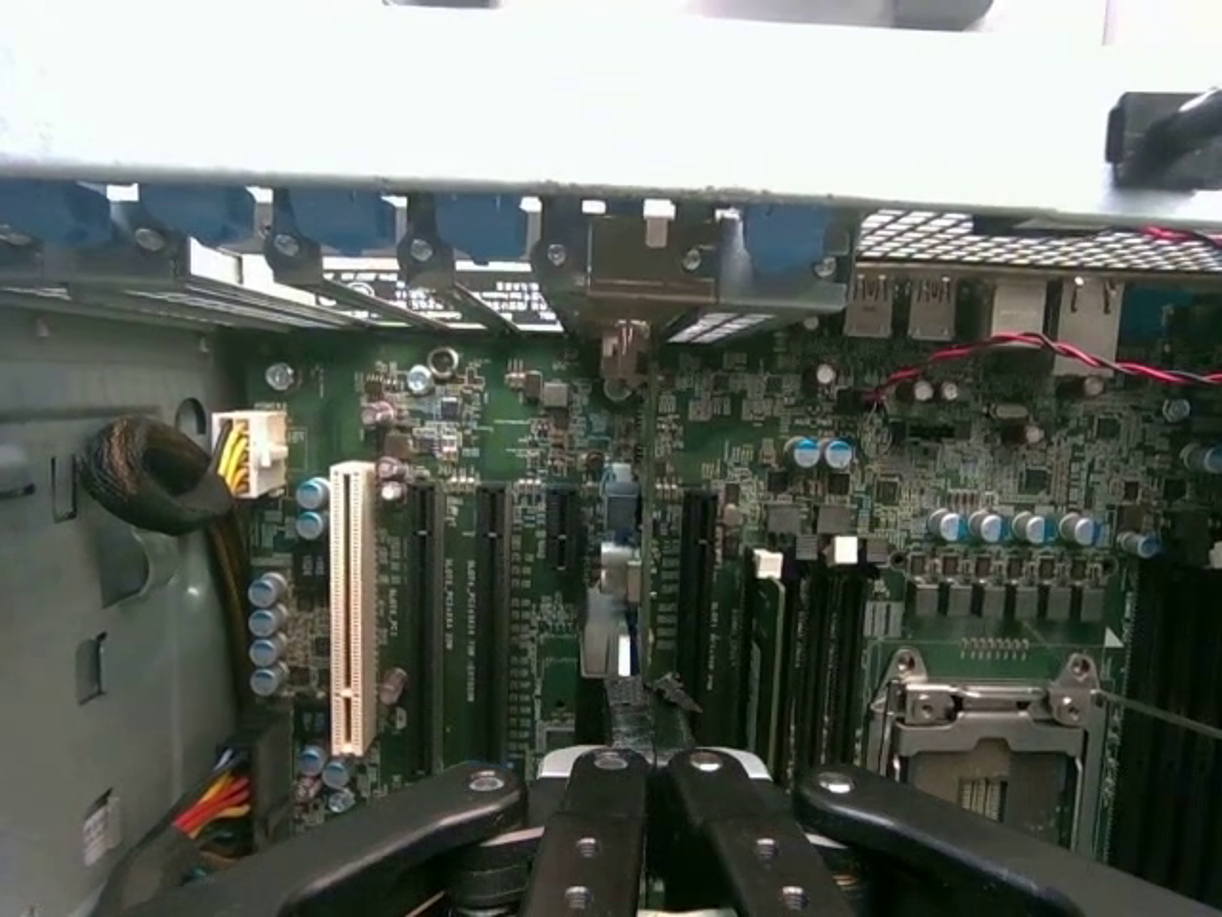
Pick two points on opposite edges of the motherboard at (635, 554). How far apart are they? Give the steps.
Physical size ≈ 27.4 cm
Opposite edges: (251, 541), (1138, 573)
Size in pixels = √((1138 − 251)² + (573 − 541)²) = 888 px
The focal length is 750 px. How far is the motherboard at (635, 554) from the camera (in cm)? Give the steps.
Depth = focal length × physical size / size in pixels = 750 × 27.4 / 888 = 23.1 cm
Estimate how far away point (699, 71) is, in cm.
7.1
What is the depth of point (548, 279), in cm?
11.5
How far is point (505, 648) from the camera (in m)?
0.229
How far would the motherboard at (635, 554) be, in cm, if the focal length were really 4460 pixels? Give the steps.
Depth = focal length × physical size / size in pixels = 4460 × 27.4 / 888 = 137.6 cm
